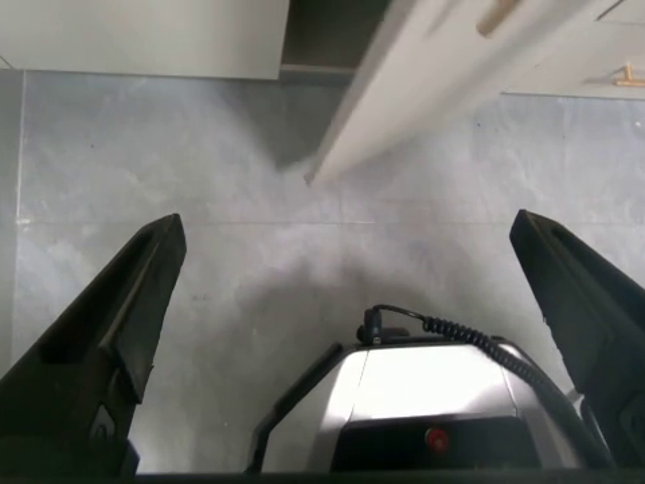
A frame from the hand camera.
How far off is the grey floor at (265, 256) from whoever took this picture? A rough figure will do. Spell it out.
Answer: Eighty-one centimetres.
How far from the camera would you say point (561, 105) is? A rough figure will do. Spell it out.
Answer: Ninety-three centimetres.
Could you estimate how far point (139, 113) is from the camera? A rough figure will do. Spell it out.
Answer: Seventy-nine centimetres.
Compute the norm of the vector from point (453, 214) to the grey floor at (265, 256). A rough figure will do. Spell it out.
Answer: Thirty-eight centimetres.
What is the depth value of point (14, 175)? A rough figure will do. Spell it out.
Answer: Seventy-three centimetres.
